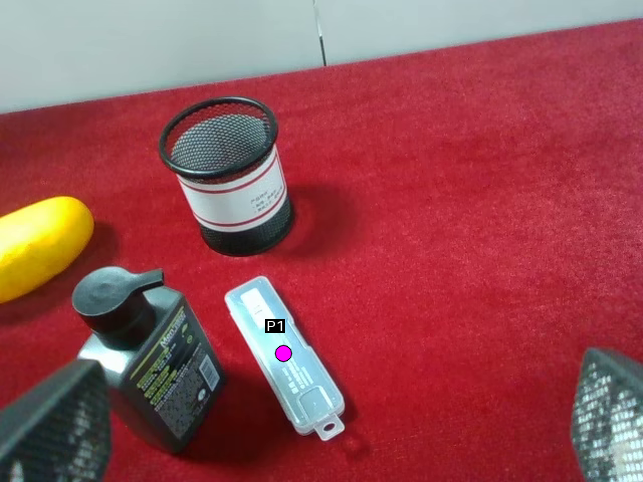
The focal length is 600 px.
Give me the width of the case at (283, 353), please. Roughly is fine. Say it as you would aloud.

Four centimetres.

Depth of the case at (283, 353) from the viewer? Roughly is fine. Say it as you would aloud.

Forty-one centimetres.

